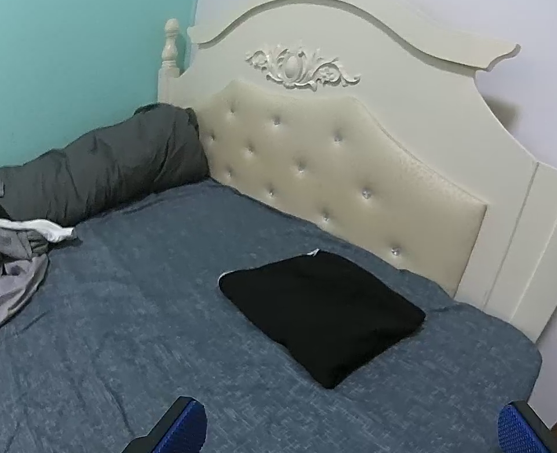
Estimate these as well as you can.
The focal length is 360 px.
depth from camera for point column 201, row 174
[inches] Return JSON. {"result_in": 43.5}
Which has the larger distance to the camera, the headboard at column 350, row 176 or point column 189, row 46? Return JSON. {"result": "point column 189, row 46"}
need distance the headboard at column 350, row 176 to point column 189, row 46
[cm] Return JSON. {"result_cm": 91.2}
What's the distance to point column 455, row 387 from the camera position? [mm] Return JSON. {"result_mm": 445}
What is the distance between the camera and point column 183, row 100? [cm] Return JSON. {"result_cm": 117.0}
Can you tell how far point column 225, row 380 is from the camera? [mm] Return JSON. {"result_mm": 492}
